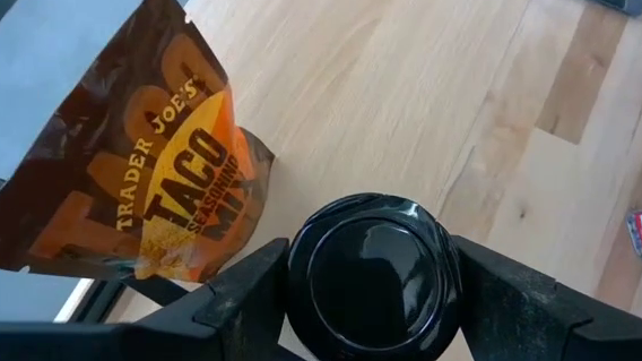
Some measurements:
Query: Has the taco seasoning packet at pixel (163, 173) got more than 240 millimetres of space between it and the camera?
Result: No
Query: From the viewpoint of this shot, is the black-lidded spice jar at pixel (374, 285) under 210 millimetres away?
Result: Yes
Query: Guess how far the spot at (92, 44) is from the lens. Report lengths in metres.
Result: 1.372 metres
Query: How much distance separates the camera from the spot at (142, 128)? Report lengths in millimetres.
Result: 103 millimetres
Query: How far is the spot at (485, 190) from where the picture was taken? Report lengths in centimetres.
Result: 34.1 centimetres
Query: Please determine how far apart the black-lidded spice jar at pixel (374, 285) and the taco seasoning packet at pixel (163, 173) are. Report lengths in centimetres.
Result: 7.3 centimetres
